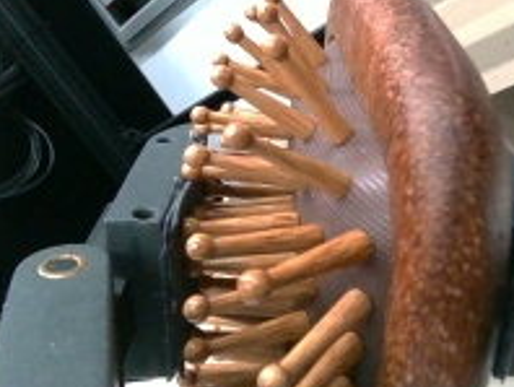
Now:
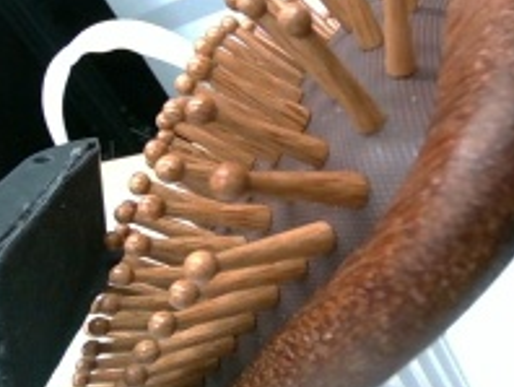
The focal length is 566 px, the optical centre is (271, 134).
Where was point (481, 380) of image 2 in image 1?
out of view
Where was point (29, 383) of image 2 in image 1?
on the gripper
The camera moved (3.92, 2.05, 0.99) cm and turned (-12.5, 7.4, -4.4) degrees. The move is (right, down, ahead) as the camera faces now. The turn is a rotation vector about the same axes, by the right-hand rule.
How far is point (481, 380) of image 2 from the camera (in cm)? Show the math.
Match in image 1: out of view, so can't triangulate
Depth by eye ≈ 19.0 cm
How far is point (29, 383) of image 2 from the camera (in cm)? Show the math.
Match in image 1: it moves with the camera, so can't triangulate
Depth by eye ≈ 7.0 cm
